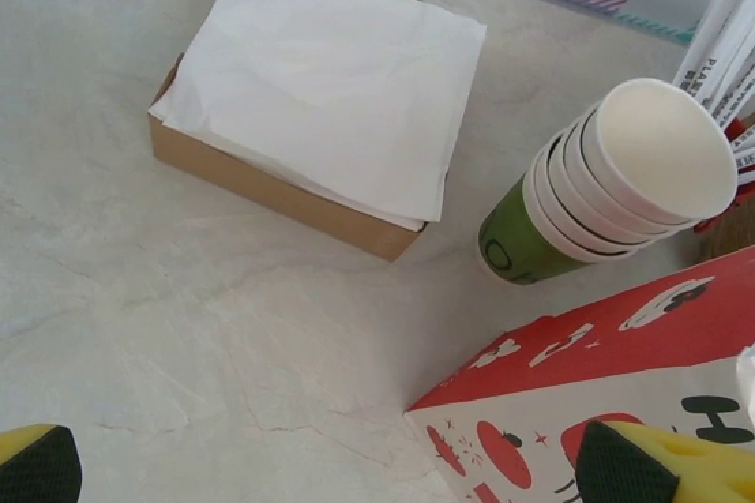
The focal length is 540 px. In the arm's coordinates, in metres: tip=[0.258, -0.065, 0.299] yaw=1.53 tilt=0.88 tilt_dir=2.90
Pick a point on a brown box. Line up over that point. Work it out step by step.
Brown box: pixel (387, 240)
Spot straight below the gripper: (221, 470)
Gap right in the picture ≈ 0.106 m
Gap up in the picture ≈ 0.156 m
Picture right, in the arm's axes = (cos(yaw), sin(yaw)) = (cos(1.53), sin(1.53)) = (0.041, 0.999)
Picture up, in the arm's axes = (-sin(yaw), cos(yaw)) = (-0.999, 0.041)
Move = gap right × picture right + gap up × picture up = 0.106 × (0.041, 0.999) + 0.156 × (-0.999, 0.041) = (-0.151, 0.112) m
Target = tip + move = (0.258, -0.065) + (-0.151, 0.112) = (0.107, 0.047) m
Distance to move = √((-0.151)² + 0.112²) = 0.188 m
Lined up before moving (within 0.02 m)? 0.188 ≥ 0.02, so no
